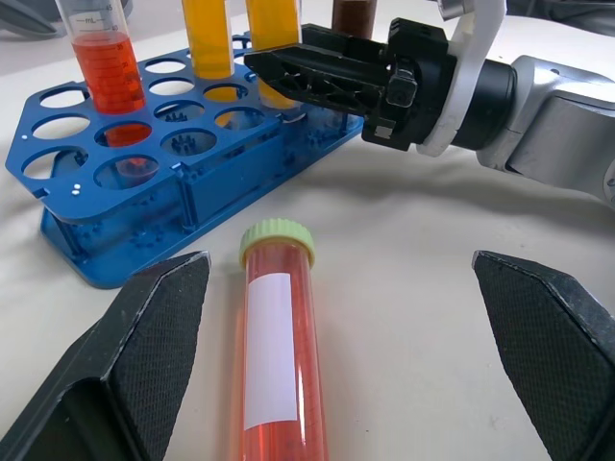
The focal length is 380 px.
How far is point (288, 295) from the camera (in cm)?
14.9
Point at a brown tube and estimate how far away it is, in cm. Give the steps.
Position in the image: (353, 14)
Opposite edges: (332, 16), (372, 19)
Span in the image = sqrt((372 - 332)^2 + (19 - 16)^2) = 40 px
Physical span: about 2.6 cm
Distance = focal length * physical span / span in the image = 380 * 2.6 / 40 = 24.7 cm
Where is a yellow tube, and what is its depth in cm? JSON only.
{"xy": [274, 18], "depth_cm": 19.5}
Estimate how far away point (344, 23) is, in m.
0.247
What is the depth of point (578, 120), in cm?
18.3
